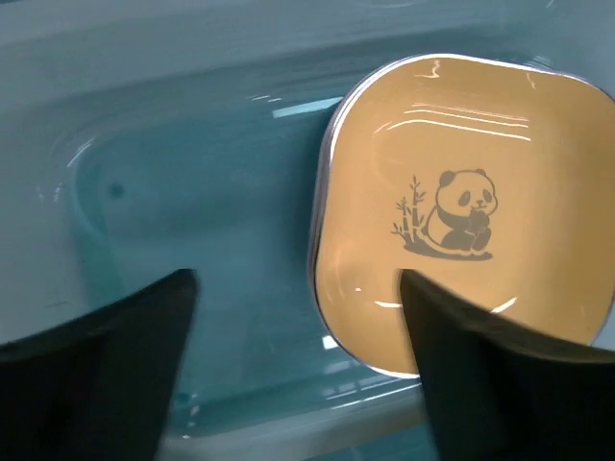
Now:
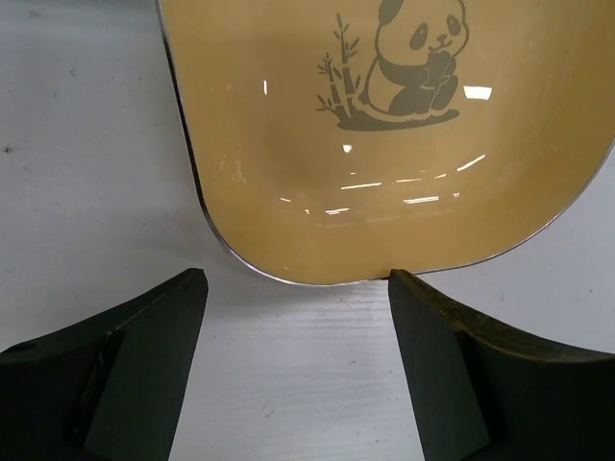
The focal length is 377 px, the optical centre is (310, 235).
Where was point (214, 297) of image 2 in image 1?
out of view
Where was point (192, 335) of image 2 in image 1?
on the gripper
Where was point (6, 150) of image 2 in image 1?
out of view
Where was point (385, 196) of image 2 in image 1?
out of view
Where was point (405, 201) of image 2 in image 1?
out of view
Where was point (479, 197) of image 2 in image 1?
out of view
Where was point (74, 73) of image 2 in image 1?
out of view
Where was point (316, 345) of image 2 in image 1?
out of view
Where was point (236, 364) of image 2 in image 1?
out of view
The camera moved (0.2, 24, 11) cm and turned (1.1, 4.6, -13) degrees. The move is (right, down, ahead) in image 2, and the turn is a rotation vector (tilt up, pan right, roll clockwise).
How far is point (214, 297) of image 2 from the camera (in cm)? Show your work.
In image 1: out of view, so can't triangulate
Estimated depth ≈ 16.3 cm
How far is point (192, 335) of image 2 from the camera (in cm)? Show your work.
In image 1: it moves with the camera, so can't triangulate
Estimated depth ≈ 13.4 cm
